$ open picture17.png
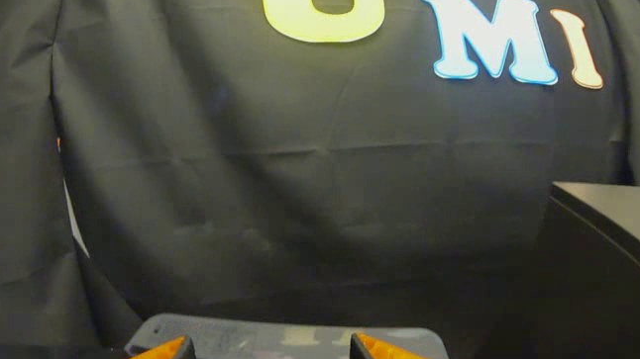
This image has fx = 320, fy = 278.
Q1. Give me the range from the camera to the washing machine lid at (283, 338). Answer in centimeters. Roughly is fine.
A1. Approx. 31cm

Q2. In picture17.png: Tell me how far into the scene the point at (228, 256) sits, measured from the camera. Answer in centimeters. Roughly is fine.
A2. Approx. 70cm

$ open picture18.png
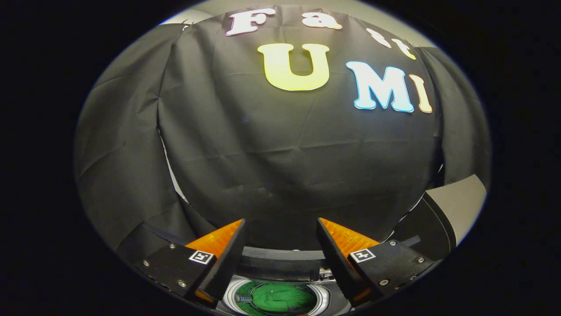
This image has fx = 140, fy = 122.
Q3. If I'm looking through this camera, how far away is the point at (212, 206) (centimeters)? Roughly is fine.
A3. Approx. 60cm

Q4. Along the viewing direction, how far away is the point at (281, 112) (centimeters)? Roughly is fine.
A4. Approx. 55cm

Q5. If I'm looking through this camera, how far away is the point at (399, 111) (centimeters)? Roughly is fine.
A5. Approx. 50cm

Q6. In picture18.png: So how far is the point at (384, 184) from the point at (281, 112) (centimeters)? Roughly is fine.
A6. Approx. 70cm

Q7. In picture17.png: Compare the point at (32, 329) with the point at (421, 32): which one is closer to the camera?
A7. The point at (32, 329)

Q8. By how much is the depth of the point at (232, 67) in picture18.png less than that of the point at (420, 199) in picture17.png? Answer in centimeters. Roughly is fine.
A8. 31cm

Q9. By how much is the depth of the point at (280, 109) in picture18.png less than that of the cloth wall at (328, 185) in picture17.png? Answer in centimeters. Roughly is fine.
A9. 18cm

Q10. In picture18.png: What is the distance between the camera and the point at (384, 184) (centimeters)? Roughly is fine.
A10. Approx. 66cm

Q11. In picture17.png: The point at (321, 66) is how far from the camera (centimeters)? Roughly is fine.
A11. Approx. 68cm

